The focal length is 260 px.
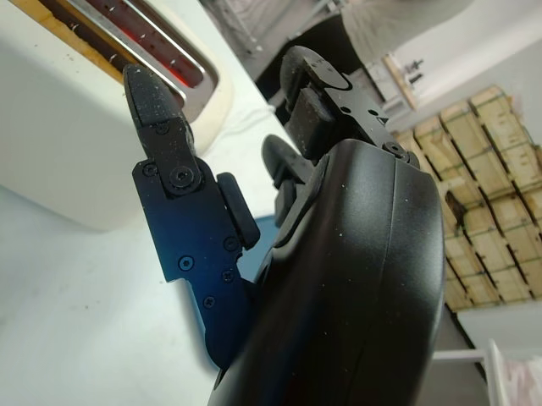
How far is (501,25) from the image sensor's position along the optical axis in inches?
91.94

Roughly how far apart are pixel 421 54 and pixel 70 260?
11.686ft

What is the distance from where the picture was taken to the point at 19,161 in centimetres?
17.7

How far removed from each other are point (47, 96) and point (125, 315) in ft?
0.641

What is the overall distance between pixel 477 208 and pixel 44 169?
335.8cm

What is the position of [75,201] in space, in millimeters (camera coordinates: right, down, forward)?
(-154, 2, 208)

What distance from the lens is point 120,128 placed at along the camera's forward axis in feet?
0.474

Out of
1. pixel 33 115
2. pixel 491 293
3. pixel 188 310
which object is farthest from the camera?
pixel 491 293

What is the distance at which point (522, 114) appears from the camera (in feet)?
7.672

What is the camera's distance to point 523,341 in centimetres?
268.6

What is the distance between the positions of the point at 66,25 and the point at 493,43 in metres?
3.555

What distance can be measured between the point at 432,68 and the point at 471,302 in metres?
2.689

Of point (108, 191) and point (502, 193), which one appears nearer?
point (108, 191)

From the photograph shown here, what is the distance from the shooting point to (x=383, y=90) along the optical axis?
2814mm

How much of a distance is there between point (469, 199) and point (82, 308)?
3290 mm

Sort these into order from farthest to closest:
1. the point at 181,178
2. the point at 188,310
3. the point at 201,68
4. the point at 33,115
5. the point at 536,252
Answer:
the point at 536,252 → the point at 188,310 → the point at 201,68 → the point at 33,115 → the point at 181,178

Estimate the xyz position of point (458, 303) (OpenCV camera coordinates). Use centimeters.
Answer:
(231.6, 123.3, 300.7)

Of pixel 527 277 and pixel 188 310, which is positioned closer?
pixel 188 310

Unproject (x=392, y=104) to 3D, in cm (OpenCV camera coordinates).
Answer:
(146.1, -108.6, 289.8)

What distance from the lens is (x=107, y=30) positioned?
162 millimetres

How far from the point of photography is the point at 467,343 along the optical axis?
121.84 inches

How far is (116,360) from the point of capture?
0.220 m
